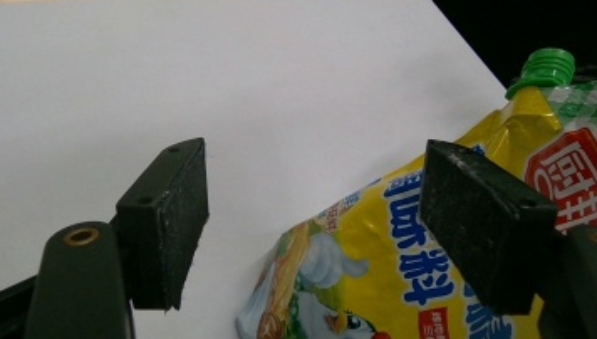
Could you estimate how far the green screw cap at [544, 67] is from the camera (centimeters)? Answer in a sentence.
The estimated depth of the green screw cap at [544, 67] from the camera is 13.7 centimeters.
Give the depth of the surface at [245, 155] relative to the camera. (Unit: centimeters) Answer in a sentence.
The camera is separated from the surface at [245, 155] by 28.3 centimeters.
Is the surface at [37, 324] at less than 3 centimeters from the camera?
no
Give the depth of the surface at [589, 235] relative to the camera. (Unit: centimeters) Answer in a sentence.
The distance between the lens and the surface at [589, 235] is 6.8 centimeters.
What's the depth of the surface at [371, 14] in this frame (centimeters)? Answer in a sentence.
The distance between the lens and the surface at [371, 14] is 48.6 centimeters.
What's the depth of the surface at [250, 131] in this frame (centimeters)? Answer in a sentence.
The camera depth at the surface at [250, 131] is 29.6 centimeters.
